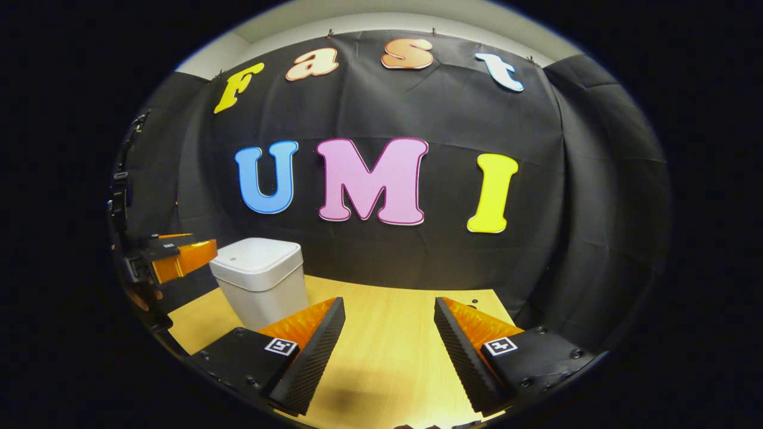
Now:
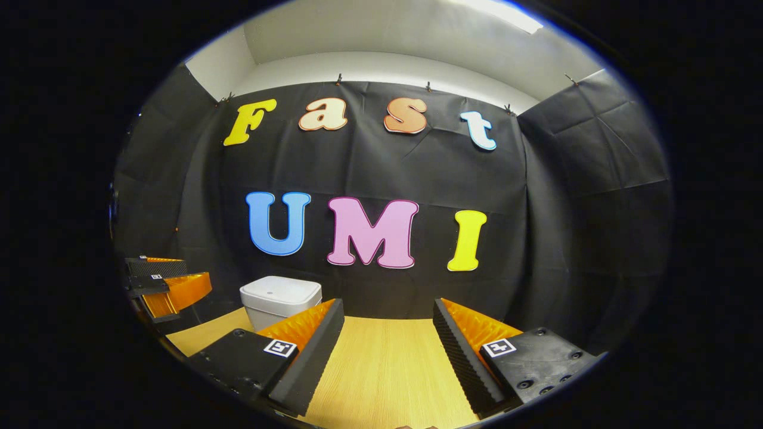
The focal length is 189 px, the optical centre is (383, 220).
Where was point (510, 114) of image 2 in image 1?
[534, 64]
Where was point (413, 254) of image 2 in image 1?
[423, 206]
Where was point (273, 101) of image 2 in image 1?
[261, 64]
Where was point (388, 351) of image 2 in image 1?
[382, 331]
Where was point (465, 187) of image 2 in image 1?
[488, 127]
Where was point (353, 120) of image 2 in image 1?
[345, 62]
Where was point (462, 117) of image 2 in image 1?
[478, 56]
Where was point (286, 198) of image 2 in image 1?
[272, 149]
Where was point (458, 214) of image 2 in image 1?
[481, 158]
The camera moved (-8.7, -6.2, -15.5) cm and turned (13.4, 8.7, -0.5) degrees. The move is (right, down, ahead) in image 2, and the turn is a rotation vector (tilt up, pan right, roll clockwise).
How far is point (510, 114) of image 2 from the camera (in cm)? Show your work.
In image 1: (534, 64)
Lens distortion: too large to triangulate
Depth by eye ≈ 86.6 cm
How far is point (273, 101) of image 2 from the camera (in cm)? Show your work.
In image 1: (261, 64)
Lens distortion: too large to triangulate
Depth by eye ≈ 69.8 cm
